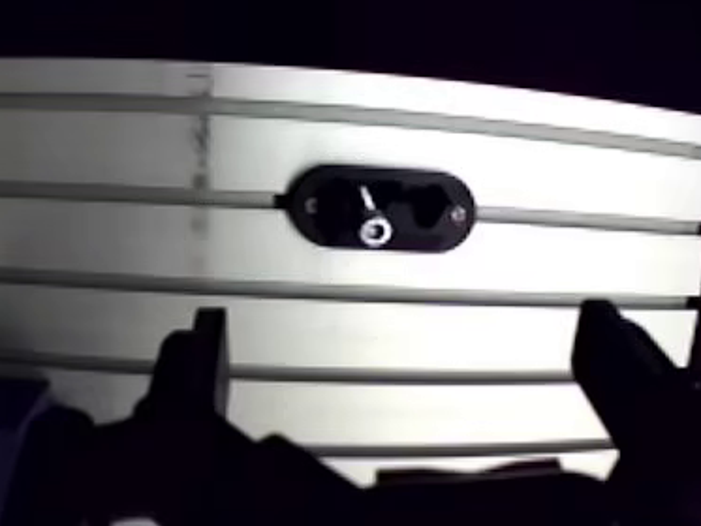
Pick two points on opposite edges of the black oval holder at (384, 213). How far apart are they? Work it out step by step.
Physical span ≈ 11.1 cm
Edge pixels: (276, 203), (475, 213)
Apparent span = sqrt((475 - 276)^2 + (213 - 203)^2) = 199 px
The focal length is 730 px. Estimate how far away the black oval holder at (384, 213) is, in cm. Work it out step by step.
Distance = focal length * physical span / apparent span = 730 * 11.1 / 199 = 40.7 cm
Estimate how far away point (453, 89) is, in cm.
39.1
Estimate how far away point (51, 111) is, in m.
0.380
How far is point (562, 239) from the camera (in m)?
0.409
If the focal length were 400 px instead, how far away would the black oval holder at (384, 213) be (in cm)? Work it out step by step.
Distance = focal length * physical span / apparent span = 400 * 11.1 / 199 = 22.3 cm
